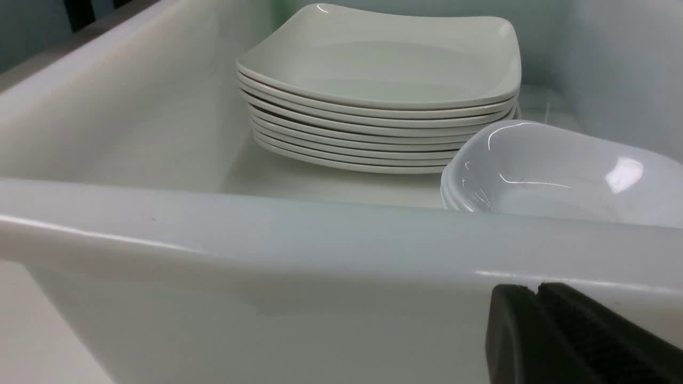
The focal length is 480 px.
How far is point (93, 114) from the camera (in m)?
0.252
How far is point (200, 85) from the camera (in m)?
0.369
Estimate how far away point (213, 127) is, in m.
0.391
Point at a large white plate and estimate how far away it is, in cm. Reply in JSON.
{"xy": [347, 56], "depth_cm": 48.1}
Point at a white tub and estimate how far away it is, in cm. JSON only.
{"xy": [224, 275], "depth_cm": 12.6}
